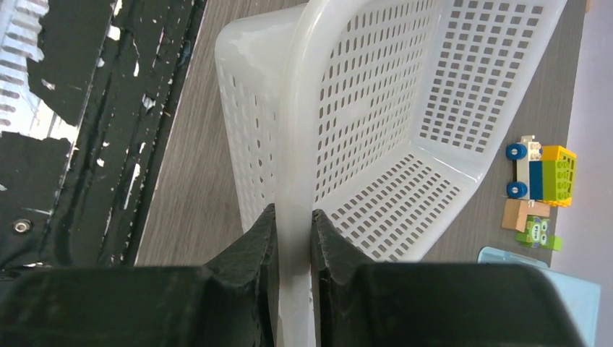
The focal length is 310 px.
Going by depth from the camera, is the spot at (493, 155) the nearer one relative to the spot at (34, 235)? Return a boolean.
false

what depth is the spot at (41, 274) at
3.4 cm

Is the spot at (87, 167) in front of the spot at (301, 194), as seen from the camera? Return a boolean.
false

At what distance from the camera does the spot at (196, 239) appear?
30.3 cm

